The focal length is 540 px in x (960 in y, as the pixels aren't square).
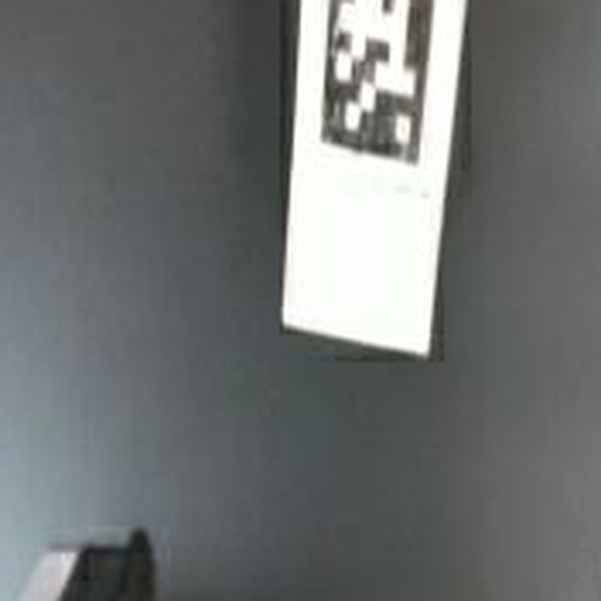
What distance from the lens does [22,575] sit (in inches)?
6.29

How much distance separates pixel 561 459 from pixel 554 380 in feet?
0.045

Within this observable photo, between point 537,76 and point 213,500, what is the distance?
0.348 feet

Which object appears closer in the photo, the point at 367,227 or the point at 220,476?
the point at 367,227

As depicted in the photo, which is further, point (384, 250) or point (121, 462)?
point (121, 462)

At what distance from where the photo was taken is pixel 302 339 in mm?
144

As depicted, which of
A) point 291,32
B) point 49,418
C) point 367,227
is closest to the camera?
point 367,227

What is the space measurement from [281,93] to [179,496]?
6.9 cm

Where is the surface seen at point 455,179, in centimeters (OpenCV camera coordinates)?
(3.9, -1.7, 13.4)

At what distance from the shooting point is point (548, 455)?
14.6cm

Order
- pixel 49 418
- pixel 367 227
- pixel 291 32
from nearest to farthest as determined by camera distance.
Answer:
pixel 367 227 → pixel 291 32 → pixel 49 418

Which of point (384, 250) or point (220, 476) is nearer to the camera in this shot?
point (384, 250)

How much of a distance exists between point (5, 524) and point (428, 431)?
119mm

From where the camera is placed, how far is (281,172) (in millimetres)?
136

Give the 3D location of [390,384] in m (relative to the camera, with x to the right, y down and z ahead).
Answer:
(0.024, 0.013, 0.144)

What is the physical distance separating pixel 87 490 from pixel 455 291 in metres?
0.105

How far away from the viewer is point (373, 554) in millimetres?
153

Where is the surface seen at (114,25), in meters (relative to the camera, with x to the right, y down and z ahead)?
(-0.044, -0.037, 0.132)

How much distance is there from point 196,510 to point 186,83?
6.6cm

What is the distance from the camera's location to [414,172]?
104 millimetres

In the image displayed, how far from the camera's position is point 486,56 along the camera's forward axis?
0.129 metres

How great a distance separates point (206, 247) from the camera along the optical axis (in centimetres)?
14.1

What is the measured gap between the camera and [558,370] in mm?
141
